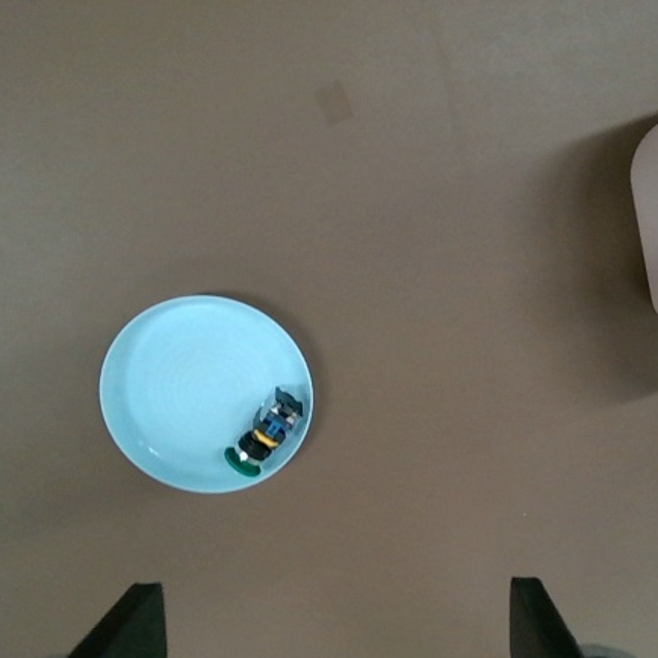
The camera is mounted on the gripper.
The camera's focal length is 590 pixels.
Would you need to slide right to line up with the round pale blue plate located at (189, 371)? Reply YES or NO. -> NO
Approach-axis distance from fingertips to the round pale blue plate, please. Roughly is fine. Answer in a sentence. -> Along the tool axis, the round pale blue plate sits beyond the tool tip by 367 millimetres.
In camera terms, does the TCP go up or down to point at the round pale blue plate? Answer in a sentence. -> In my own camera frame, to point at the round pale blue plate I have to go up.
